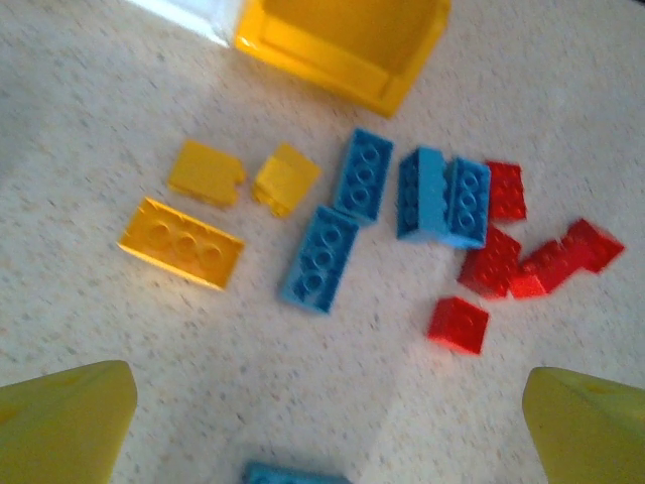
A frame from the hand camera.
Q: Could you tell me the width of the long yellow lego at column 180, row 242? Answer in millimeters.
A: Looks like 33 millimeters.
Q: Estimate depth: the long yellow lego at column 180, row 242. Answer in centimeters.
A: 22 centimeters or so.
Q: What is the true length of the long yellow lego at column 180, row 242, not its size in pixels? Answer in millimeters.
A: I make the long yellow lego at column 180, row 242 about 63 millimeters.
